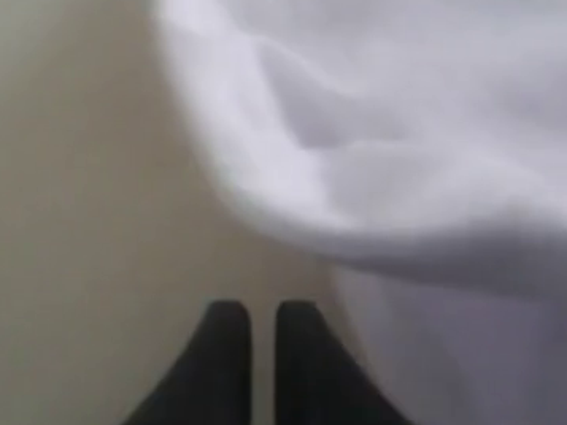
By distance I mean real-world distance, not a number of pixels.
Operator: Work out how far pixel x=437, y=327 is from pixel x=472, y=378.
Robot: approximately 1.1cm
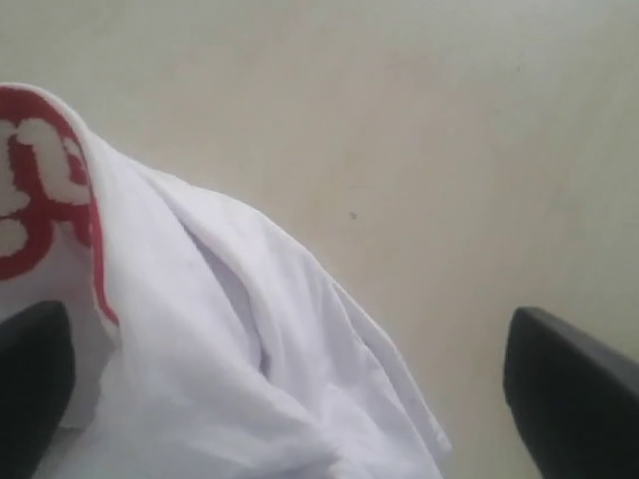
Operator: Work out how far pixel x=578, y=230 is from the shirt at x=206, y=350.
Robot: approximately 30.2cm
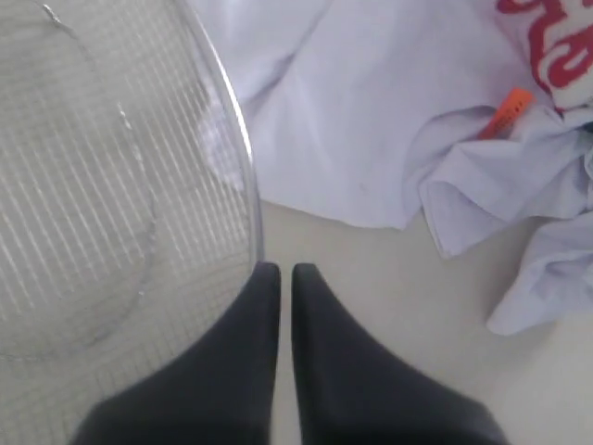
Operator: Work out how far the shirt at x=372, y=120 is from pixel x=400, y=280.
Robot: approximately 11.6cm
